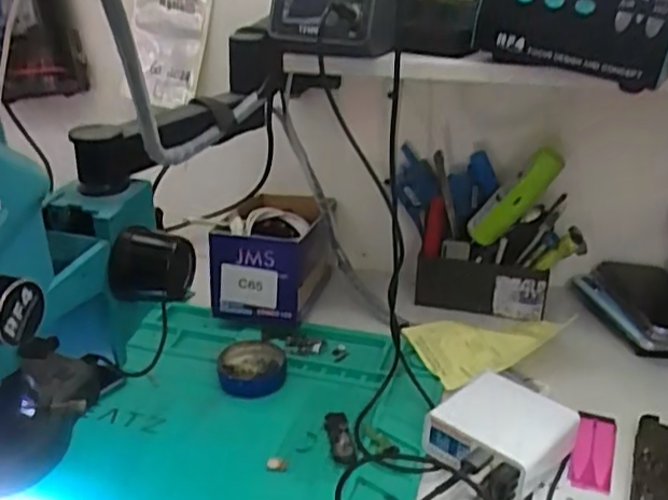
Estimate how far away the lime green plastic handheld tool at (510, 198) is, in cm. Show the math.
Edges: (559, 153), (473, 241)
Real size parallel to the image plane ≈ 12.5 cm
Apparent size = √((559 − 473)² + (241 − 153)²) = 123 px
Focal length ≈ 700 px
Distance = focal length × real size ÷ apparent size = 700 × 12.5 ÷ 123 = 71.1 cm
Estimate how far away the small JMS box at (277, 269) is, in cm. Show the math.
Edges: (269, 194), (269, 325)
Real size parallel to the image plane ≈ 14.4 cm
Apparent size = 325 − 194 = 131 px
Distance = focal length × real size ÷ apparent size = 700 × 14.4 ÷ 131 = 76.9 cm
